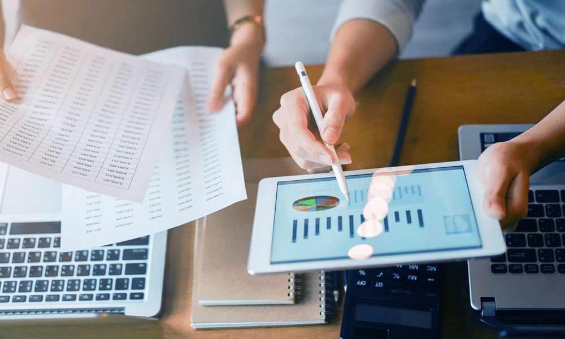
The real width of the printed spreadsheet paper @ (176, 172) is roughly 23.1 cm.
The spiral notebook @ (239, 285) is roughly 15.3 cm across.
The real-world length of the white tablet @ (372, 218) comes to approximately 21.4 cm.
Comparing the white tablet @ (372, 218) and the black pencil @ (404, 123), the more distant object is the black pencil.
